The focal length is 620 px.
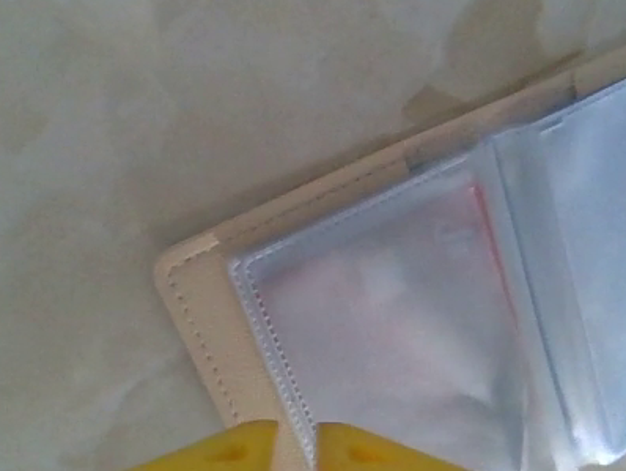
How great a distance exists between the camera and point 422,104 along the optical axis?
0.135 m

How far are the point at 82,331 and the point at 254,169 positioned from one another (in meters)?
0.049

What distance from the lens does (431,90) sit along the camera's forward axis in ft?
0.442

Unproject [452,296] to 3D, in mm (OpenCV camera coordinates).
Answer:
(33, 15, 149)

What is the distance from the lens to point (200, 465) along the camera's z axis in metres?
0.076

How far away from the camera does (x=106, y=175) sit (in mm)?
121

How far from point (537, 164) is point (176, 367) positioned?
0.307ft

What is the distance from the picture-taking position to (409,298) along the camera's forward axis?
0.481 ft

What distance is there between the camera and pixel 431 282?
0.482 ft

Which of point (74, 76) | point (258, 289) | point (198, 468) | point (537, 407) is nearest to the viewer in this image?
point (198, 468)

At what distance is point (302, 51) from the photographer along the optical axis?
12.5 centimetres

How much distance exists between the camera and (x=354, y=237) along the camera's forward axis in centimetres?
13.9

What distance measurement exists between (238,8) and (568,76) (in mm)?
77

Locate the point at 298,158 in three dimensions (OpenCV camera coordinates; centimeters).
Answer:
(-0.3, -1.6, 13.1)

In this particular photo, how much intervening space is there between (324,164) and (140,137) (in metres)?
0.039

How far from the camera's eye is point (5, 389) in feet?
0.416

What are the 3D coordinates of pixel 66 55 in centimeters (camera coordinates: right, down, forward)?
(-4.6, -3.4, 11.4)

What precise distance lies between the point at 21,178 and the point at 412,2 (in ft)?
0.284

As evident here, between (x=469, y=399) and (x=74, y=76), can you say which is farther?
(x=469, y=399)

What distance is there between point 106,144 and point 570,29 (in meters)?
0.105

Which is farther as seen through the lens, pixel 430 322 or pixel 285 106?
pixel 430 322

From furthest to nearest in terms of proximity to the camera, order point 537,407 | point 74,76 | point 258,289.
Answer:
point 537,407, point 258,289, point 74,76

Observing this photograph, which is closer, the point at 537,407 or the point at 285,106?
the point at 285,106
